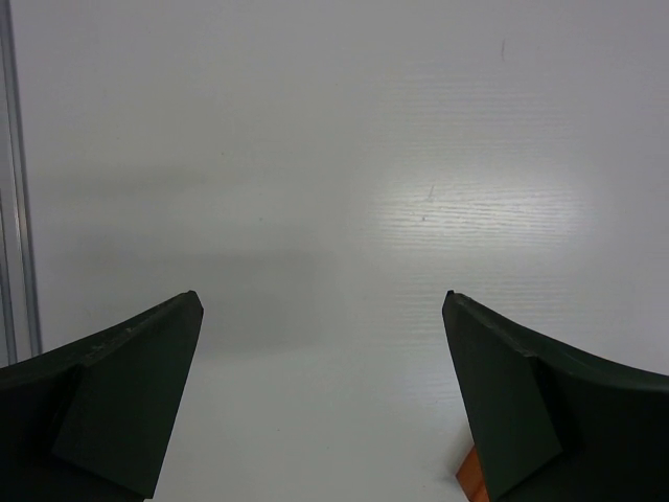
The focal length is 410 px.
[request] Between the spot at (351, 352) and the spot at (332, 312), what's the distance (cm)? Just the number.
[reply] 3
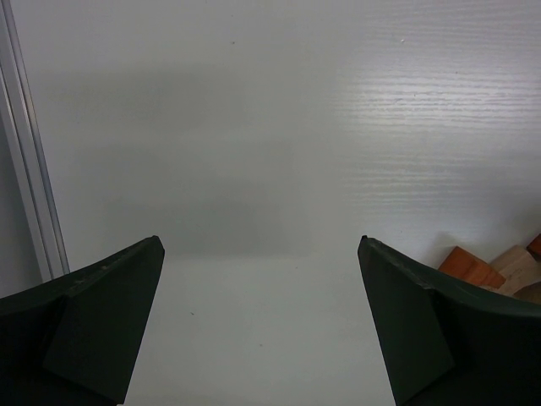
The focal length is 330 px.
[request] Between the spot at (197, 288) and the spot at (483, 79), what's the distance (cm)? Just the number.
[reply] 28
